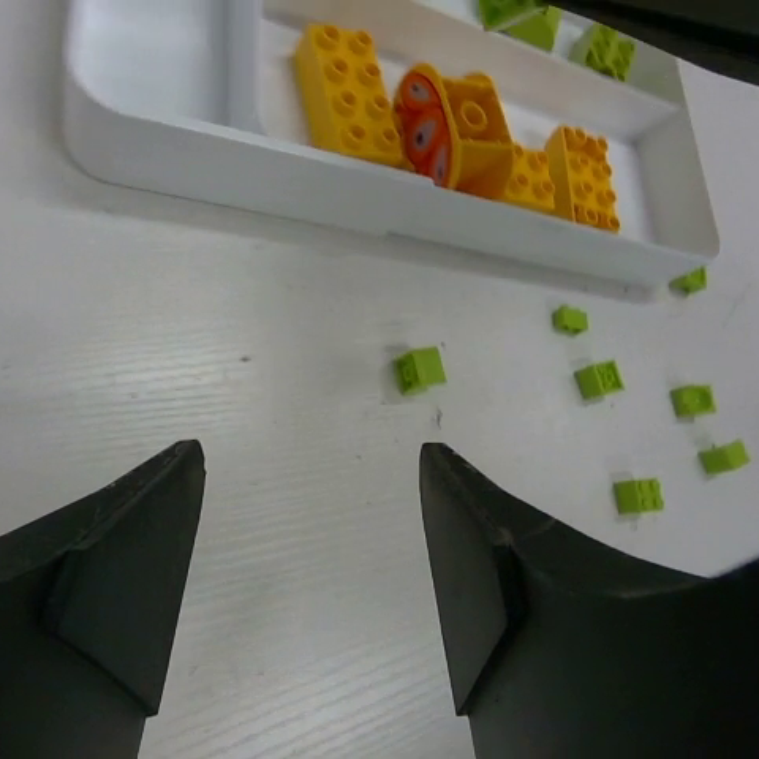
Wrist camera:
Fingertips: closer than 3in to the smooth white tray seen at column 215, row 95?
No.
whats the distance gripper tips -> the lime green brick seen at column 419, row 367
It measures 0.110m.
